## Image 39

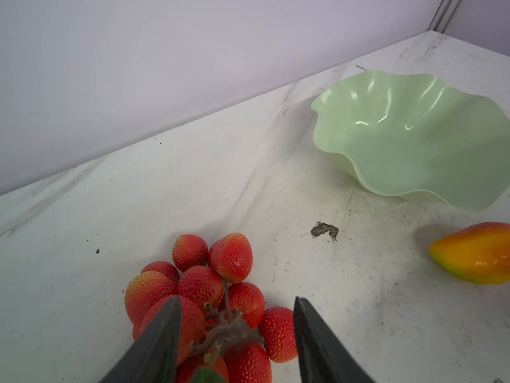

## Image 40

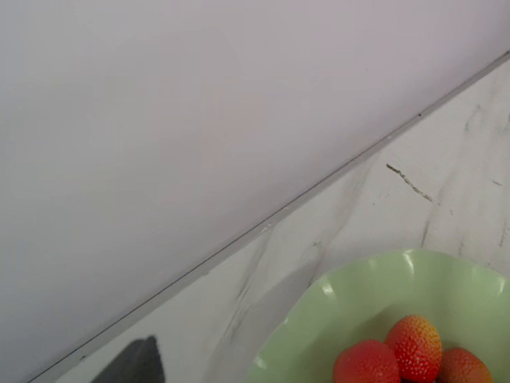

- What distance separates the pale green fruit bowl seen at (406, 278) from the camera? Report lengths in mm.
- 354 mm
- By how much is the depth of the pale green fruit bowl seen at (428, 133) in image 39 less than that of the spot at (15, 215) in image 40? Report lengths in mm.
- 76 mm
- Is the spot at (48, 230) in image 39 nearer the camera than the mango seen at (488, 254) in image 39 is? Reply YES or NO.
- NO
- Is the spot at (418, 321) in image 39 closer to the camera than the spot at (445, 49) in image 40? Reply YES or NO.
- YES
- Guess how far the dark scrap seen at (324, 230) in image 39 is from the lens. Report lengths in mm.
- 259 mm
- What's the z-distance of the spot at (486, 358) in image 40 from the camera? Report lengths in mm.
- 326 mm
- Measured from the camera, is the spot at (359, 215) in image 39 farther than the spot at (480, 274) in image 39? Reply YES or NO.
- YES
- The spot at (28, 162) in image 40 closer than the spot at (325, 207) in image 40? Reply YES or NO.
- YES
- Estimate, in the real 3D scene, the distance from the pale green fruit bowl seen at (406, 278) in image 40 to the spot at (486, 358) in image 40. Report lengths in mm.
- 75 mm
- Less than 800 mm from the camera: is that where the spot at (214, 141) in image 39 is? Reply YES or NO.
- YES
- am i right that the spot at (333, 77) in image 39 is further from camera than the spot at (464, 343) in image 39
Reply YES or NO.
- YES
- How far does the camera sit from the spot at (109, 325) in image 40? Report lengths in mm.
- 505 mm
